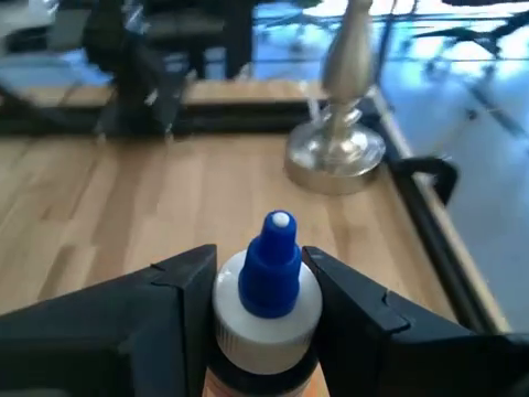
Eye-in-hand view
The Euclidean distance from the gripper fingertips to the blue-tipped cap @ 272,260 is 3.5 cm.
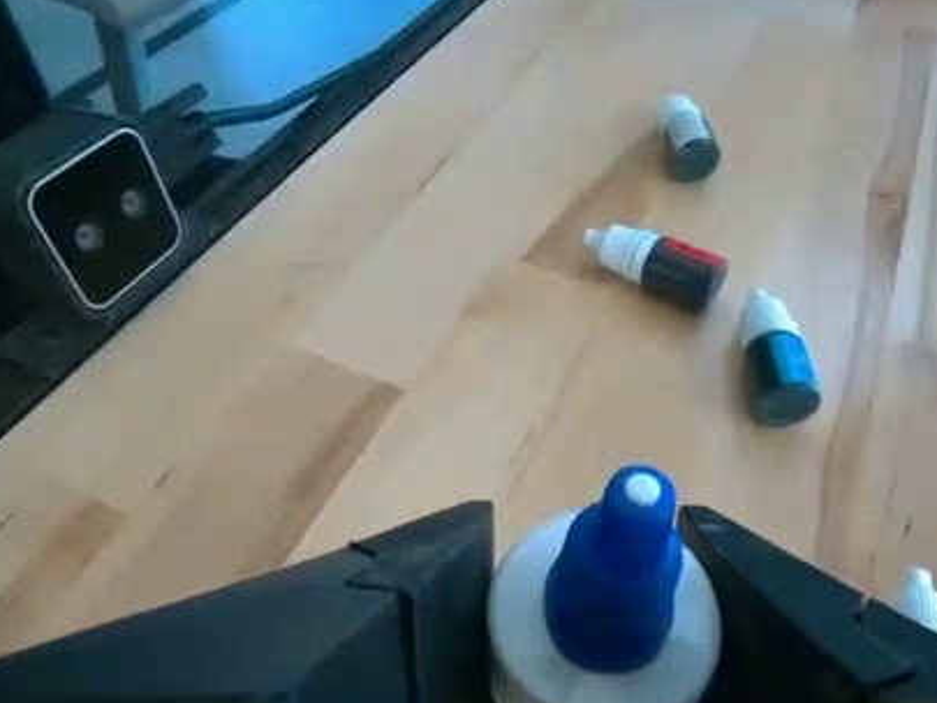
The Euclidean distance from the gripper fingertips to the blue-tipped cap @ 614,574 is 3.4 cm.
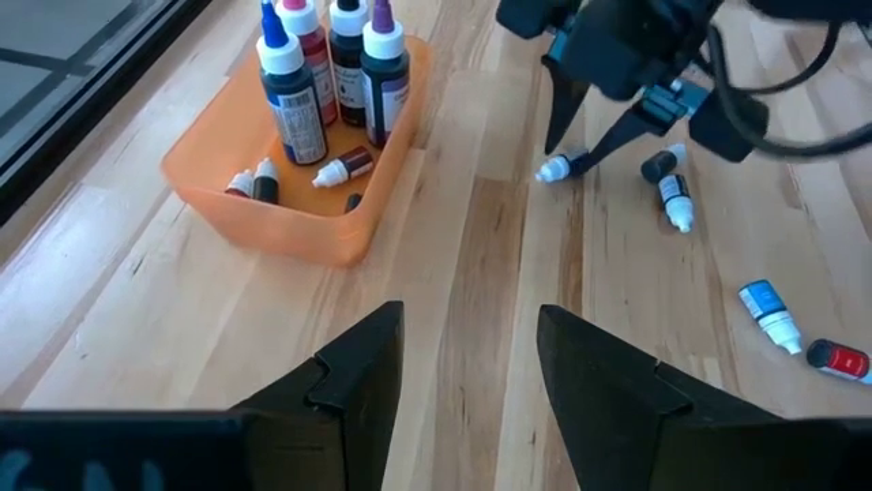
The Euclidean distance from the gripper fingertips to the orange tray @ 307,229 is 18.2 cm.
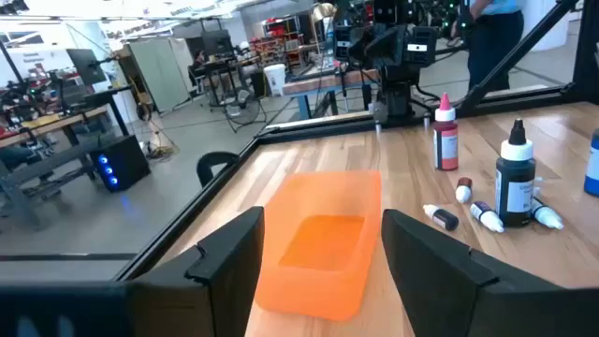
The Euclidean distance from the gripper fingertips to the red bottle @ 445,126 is 41.1 cm.
